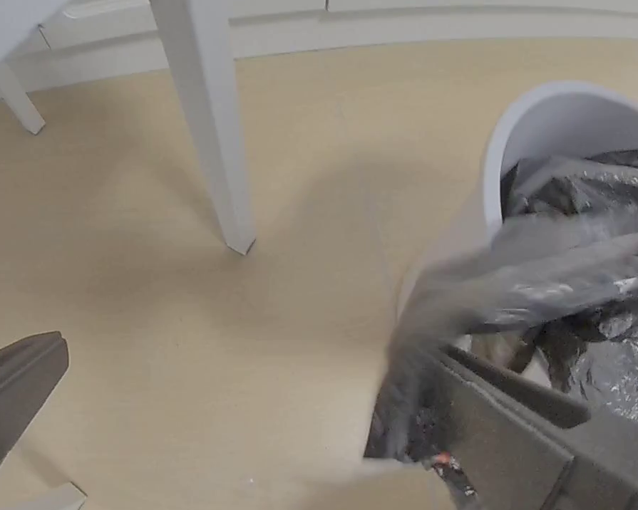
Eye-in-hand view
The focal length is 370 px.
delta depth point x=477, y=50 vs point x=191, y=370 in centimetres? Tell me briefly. By about 19.0cm.
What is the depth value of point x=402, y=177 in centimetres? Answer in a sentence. Point x=402, y=177 sits about 46.8cm away.
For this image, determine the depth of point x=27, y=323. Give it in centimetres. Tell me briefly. Close to 35.5cm.
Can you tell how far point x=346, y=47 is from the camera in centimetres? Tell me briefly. 52.8cm, roughly.
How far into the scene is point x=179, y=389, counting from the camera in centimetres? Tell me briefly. About 36.2cm from the camera.
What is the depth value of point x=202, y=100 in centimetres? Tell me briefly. 17.3cm.
